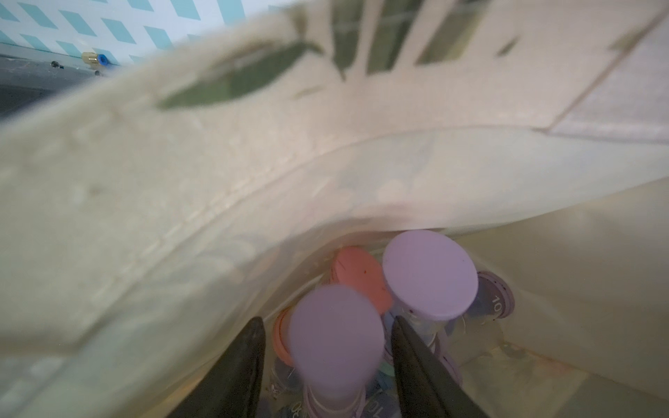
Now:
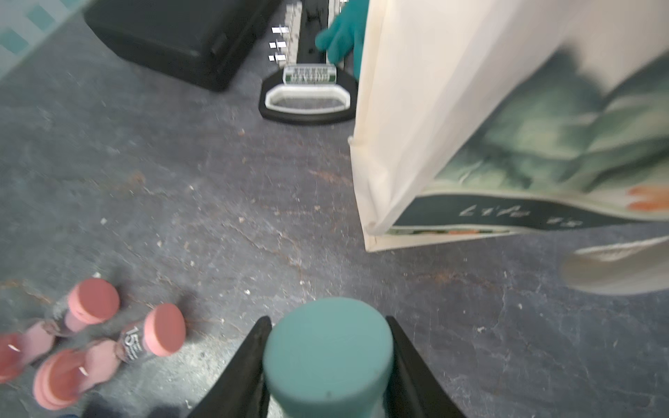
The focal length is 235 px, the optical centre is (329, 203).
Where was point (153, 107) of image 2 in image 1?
out of view
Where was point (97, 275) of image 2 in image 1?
out of view
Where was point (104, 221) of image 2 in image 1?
out of view
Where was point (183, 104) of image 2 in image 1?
out of view
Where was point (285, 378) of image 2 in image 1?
moved
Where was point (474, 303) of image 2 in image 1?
out of view
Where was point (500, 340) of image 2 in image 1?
out of view
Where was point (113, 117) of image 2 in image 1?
out of view
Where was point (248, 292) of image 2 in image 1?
out of view
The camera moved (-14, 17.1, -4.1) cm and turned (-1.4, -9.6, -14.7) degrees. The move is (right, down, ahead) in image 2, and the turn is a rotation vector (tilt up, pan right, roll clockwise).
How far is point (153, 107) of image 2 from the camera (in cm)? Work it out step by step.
In image 1: out of view, so can't triangulate
Estimated depth: about 33.0 cm
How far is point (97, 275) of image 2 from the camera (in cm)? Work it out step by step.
In image 1: out of view, so can't triangulate
Estimated depth: about 25.9 cm
